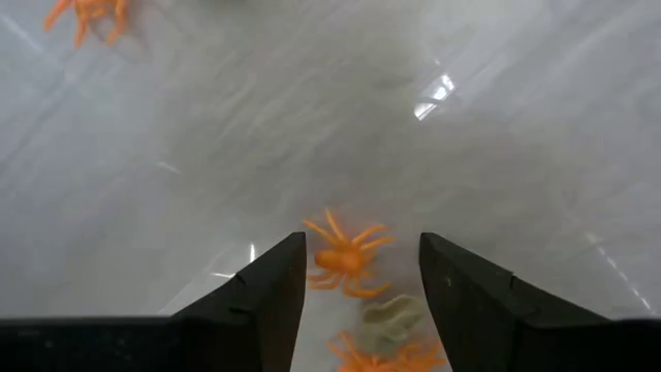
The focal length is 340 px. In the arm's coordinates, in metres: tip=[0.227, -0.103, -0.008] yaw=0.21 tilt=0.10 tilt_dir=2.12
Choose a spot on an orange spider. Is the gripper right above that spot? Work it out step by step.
Orange spider: at (346, 253)
Where the gripper would land: (363, 242)
Error right in the picture ~ -0.006 m
Error up in the picture ~ -0.004 m
Picture right, in the arm's axes = (cos(yaw), sin(yaw)) = (cos(0.21), sin(0.21)) = (0.978, 0.208)
Picture up, in the arm's axes = (-sin(yaw), cos(yaw)) = (-0.208, 0.978)
Move = error right * picture right + error up * picture up = -0.006 * (0.978, 0.208) + (-0.004) * (-0.208, 0.978) = (-0.005, -0.005) m
Target = tip + move = (0.227, -0.103) + (-0.005, -0.005) = (0.222, -0.108) m
Distance to move = sqrt((-0.005)**2 + (-0.005)**2) = 0.007 m
Lined up (within 0.02 m)? 0.007 < 0.02, so yes
